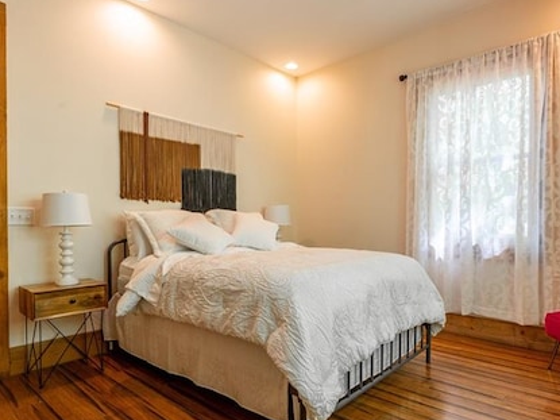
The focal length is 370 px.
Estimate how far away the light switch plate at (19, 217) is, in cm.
261.1
